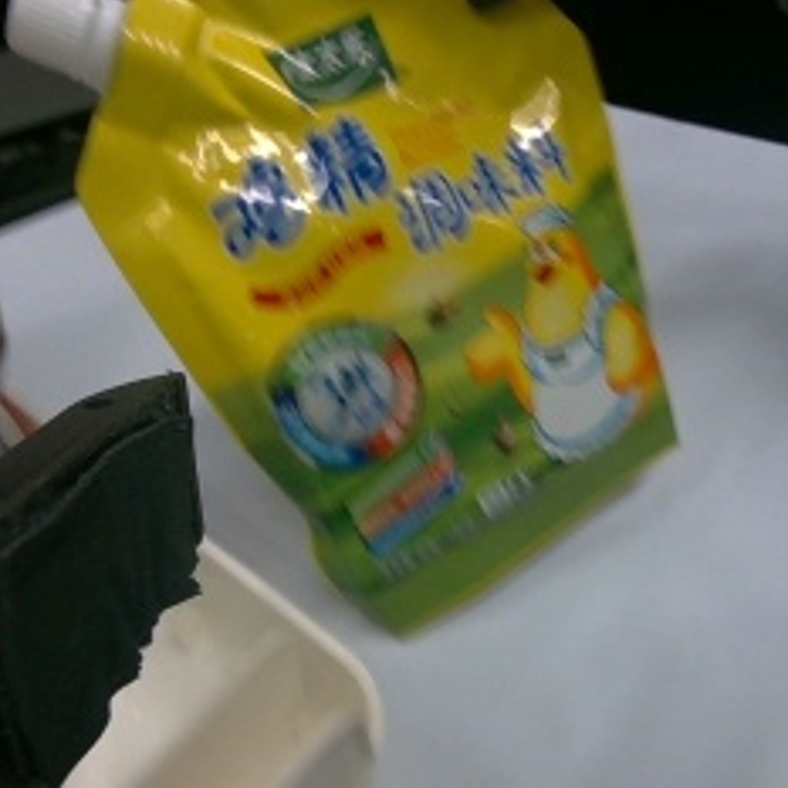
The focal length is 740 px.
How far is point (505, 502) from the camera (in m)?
0.23
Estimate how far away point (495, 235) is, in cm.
21.2
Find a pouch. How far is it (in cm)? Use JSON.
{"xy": [410, 295], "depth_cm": 20.6}
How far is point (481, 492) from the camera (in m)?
0.23
